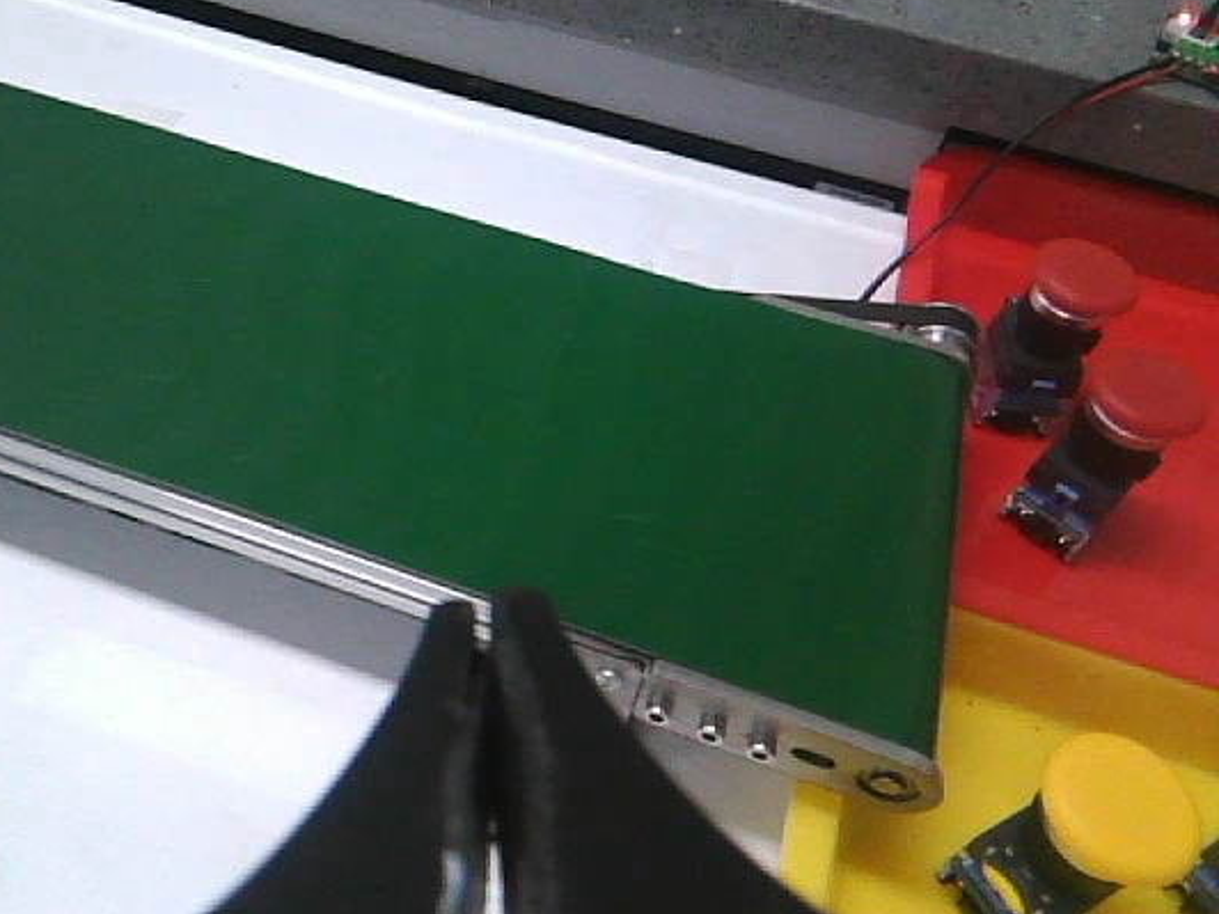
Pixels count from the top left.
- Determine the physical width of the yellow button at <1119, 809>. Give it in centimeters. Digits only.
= 3.6
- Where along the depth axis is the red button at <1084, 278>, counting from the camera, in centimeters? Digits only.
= 40.7
